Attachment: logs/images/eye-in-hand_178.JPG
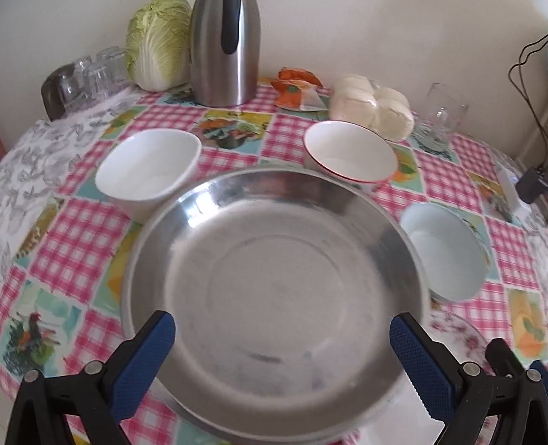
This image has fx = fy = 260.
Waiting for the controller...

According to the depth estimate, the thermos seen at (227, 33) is 0.29 meters from the camera.
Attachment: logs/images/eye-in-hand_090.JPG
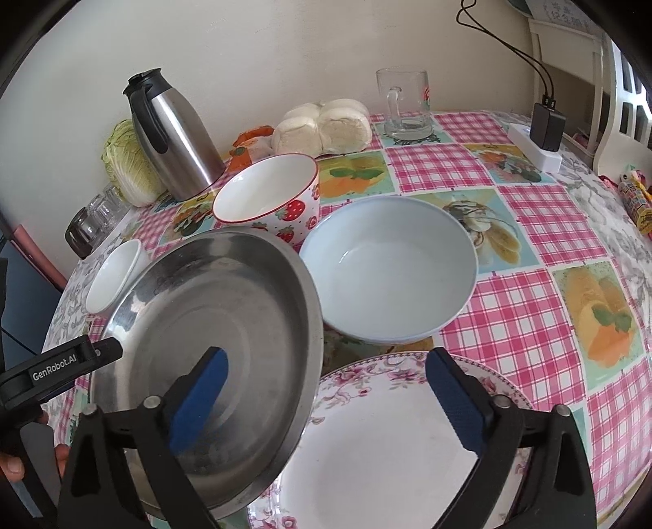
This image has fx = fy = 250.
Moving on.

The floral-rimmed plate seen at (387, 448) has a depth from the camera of 0.12 meters.
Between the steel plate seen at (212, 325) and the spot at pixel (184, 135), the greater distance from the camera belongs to the spot at pixel (184, 135).
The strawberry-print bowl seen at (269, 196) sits 0.28 meters from the camera.
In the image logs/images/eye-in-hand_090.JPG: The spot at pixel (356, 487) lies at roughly 0.11 meters from the camera.
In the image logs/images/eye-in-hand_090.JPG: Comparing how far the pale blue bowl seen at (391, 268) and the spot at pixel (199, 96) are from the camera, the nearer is the pale blue bowl seen at (391, 268).
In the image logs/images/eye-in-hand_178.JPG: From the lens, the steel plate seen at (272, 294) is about 0.20 meters away.
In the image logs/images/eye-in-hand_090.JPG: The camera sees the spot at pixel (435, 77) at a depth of 0.37 meters.
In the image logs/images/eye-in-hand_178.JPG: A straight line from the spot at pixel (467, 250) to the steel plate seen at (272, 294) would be 0.22 meters long.
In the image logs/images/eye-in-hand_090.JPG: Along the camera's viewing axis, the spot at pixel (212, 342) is 0.18 meters out.
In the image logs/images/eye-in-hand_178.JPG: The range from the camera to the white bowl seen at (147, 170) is 0.30 meters.
